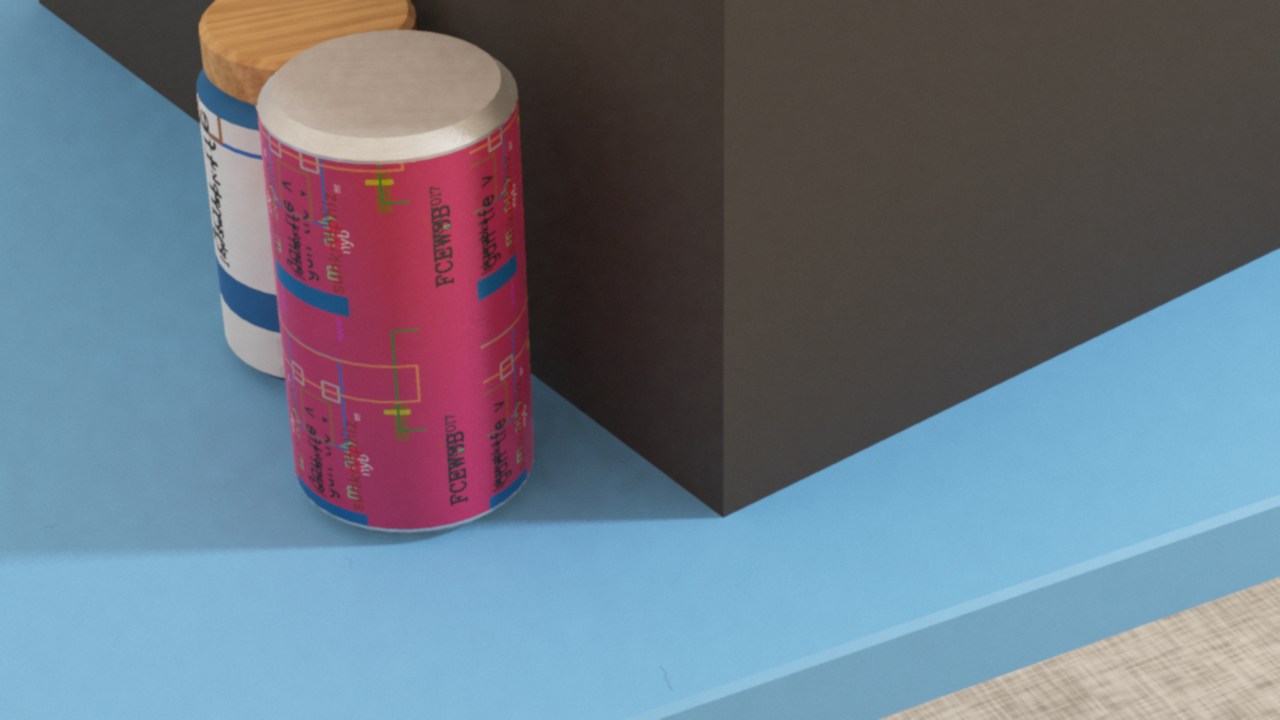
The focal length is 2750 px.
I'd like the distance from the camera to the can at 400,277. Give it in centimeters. 69.1 centimetres.
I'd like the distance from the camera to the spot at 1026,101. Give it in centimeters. 74.6 centimetres.
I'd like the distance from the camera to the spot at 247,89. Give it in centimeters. 74.6 centimetres.
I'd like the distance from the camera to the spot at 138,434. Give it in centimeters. 78.2 centimetres.
